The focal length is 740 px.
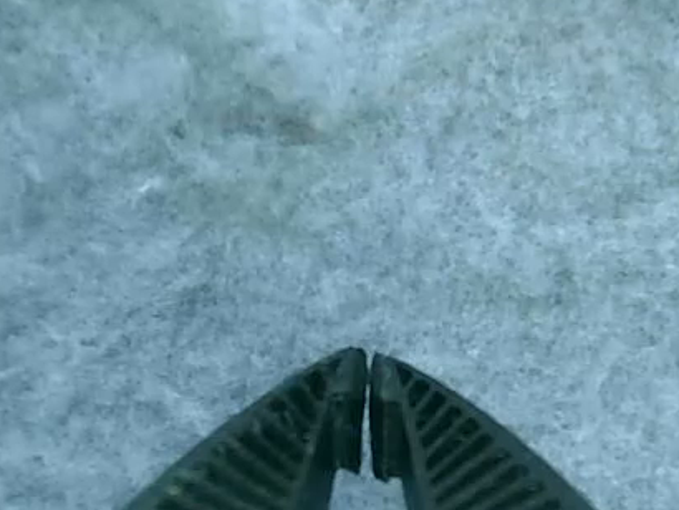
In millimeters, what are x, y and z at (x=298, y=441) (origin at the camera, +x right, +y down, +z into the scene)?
(-5, 25, 104)

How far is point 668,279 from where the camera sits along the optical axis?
13.2 centimetres

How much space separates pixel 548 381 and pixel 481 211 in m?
0.034

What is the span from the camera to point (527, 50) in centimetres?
14.0

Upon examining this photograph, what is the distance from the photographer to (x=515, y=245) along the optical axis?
136 mm

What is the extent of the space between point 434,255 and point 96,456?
71mm

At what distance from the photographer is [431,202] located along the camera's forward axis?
0.139m

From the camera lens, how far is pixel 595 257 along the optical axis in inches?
5.27

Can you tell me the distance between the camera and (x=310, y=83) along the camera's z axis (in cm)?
14.4

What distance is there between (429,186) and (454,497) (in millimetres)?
64

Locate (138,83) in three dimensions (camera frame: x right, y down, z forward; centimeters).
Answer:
(-3.9, -3.3, 14.9)

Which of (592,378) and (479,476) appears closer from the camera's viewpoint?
(479,476)

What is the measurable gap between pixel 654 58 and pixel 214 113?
3.35 inches

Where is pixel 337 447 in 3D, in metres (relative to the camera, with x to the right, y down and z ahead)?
(0.000, 0.028, 0.110)

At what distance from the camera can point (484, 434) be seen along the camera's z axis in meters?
0.102

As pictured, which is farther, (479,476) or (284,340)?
(284,340)

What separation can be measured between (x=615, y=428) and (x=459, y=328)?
0.107 ft

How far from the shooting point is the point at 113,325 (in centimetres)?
14.4

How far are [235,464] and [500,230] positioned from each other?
0.065 m

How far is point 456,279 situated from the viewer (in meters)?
0.136
